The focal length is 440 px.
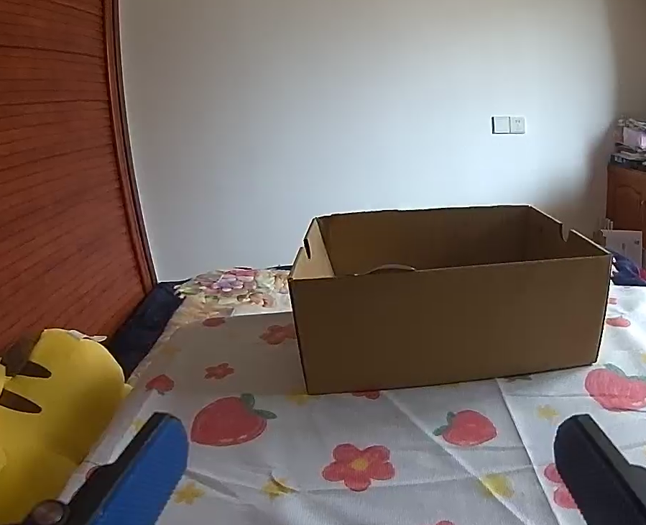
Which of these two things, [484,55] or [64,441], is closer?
[64,441]

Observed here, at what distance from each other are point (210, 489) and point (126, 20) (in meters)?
2.348

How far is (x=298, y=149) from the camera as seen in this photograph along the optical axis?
2091 millimetres

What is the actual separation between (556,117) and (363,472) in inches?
84.85

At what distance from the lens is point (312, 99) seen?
2.003 meters

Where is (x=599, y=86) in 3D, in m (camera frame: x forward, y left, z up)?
(1.825, -1.390, 0.941)

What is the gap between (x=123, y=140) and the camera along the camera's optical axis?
1.137 meters

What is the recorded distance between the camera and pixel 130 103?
2.049m

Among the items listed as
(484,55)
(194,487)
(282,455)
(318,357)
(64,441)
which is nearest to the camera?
(194,487)

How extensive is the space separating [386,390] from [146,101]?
83.78 inches

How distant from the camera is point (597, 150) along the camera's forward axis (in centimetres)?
193.8

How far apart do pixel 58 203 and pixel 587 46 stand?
232.5 centimetres

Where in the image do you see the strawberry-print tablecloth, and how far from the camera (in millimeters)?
[377, 503], 275 millimeters

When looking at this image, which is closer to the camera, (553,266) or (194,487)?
(194,487)

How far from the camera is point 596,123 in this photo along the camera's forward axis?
189.2cm

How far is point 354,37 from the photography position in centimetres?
188.6

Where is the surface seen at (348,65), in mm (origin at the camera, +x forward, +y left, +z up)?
(1936, -99, 926)

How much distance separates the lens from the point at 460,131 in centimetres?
199.3
